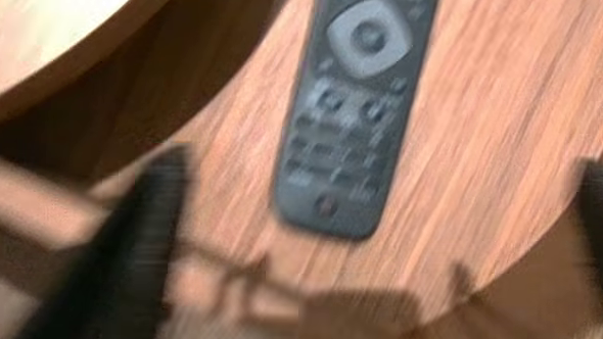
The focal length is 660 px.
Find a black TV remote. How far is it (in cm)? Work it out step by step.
Pixel: (360, 67)
Endpoints: (318, 4), (430, 32)
Size in the image = √((430 - 318)² + (32 - 4)²) = 115 px
True size ≈ 4.9 cm
Distance = focal length · true size / size in the image = 660 · 4.9 / 115 = 28.1 cm
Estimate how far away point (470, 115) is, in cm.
29.0
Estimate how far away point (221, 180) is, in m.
0.28
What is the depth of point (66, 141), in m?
0.28
